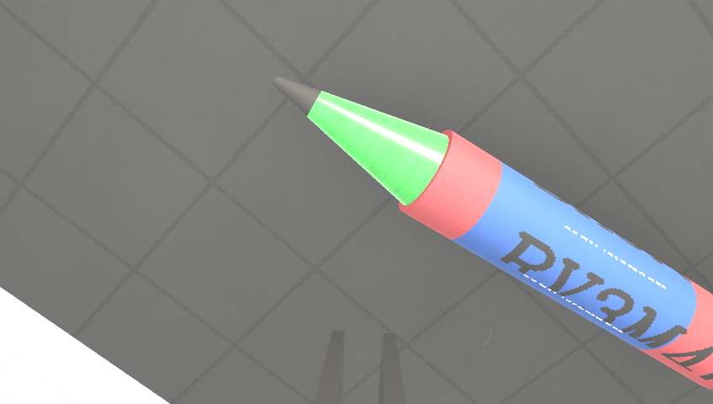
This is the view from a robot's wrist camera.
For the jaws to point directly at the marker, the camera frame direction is up.
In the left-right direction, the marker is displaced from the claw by 28 millimeters to the right.
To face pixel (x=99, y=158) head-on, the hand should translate 55 millimeters to the left and 36 millimeters up.
